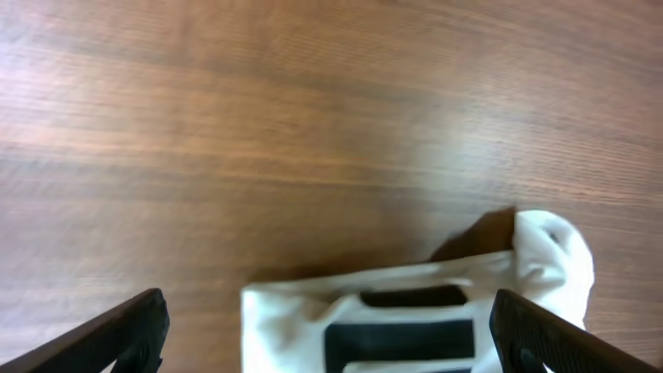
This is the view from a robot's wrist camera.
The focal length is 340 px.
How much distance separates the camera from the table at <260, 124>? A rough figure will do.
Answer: About 18 centimetres
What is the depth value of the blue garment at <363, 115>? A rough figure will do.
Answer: No blue garment in this image
